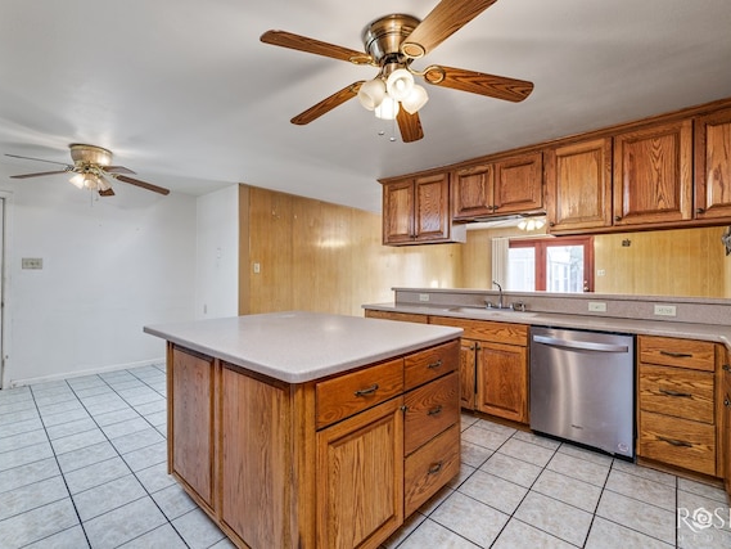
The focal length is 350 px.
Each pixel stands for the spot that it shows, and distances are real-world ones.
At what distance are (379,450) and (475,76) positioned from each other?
1.57 m

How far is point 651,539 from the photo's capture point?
1.62 meters

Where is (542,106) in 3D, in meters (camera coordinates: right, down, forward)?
(1.10, -1.04, 2.22)

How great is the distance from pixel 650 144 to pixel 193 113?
3067 mm

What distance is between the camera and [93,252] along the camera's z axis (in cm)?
383

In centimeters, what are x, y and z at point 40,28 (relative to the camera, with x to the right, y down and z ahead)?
(-140, -105, 144)

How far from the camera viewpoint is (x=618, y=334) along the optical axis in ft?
7.53

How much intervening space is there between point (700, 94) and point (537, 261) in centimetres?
518

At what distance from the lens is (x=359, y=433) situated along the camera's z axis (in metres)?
1.34

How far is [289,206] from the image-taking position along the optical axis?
4515 mm

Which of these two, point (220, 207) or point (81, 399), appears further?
point (220, 207)

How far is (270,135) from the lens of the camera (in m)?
2.61

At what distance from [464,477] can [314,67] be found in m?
2.39

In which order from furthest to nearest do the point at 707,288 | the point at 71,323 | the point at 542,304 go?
the point at 707,288
the point at 71,323
the point at 542,304

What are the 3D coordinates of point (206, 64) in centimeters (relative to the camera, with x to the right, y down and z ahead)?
(-80, -105, 171)

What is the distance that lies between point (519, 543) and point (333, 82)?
2.40 metres

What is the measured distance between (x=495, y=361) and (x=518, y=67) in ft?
6.59

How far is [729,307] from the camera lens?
236cm

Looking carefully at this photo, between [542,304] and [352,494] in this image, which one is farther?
[542,304]

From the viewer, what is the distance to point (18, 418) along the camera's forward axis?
269 centimetres

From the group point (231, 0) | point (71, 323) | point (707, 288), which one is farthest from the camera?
point (707, 288)

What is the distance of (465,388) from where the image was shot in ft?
9.65

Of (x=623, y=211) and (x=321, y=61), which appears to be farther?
(x=623, y=211)
